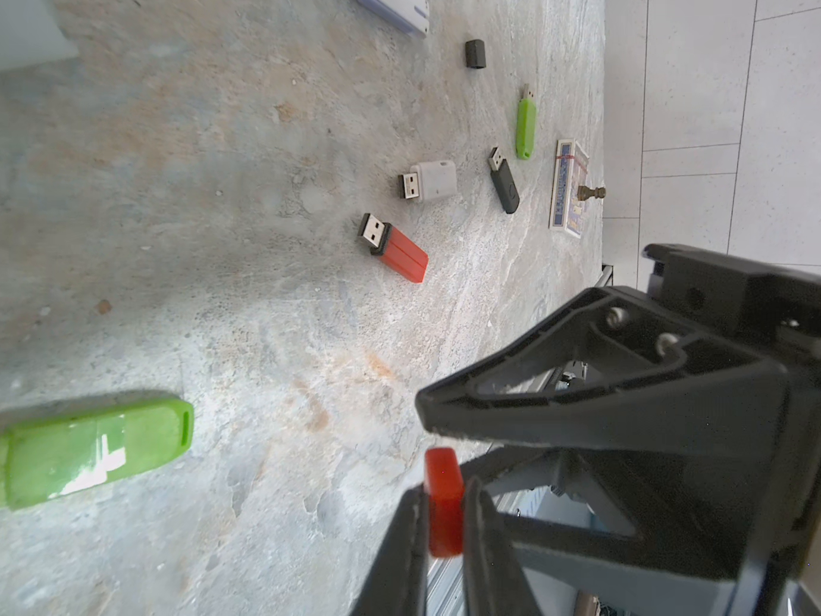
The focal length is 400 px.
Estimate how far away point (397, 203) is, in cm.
20.8
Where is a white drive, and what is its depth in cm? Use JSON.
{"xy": [430, 182], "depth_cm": 22.2}
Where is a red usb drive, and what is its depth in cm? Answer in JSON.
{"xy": [397, 249], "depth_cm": 20.1}
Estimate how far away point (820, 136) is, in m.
0.502
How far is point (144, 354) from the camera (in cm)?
11.8
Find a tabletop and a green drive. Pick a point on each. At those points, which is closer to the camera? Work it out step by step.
Tabletop: pixel (204, 224), depth ~ 12.9 cm
Green drive: pixel (80, 459), depth ~ 10.1 cm
Depths: 10.1 < 12.9
Closer: green drive
